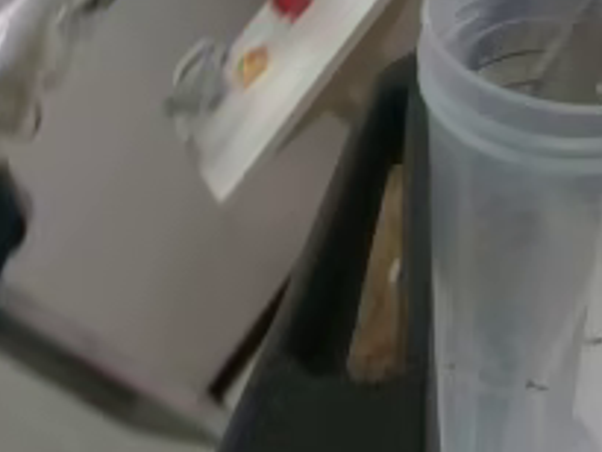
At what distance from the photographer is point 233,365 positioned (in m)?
3.35

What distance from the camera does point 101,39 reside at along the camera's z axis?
3.08 m

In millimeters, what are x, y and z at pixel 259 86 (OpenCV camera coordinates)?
(-69, -255, 1747)

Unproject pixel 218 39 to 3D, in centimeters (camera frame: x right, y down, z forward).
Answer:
(-25.7, -60.9, 312.9)

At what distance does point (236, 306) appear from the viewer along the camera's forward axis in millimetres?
3358

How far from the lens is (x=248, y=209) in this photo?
129.84 inches

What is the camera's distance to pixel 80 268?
324.8 cm

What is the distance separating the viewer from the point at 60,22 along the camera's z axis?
4.651ft

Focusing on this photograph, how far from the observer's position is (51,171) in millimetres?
3160

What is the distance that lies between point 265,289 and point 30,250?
29.87 inches

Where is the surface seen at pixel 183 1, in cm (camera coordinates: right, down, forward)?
(-36.5, -72.0, 307.6)

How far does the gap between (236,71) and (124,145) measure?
1209mm

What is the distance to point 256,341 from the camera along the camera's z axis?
11.016 ft

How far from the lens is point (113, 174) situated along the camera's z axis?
319.5cm
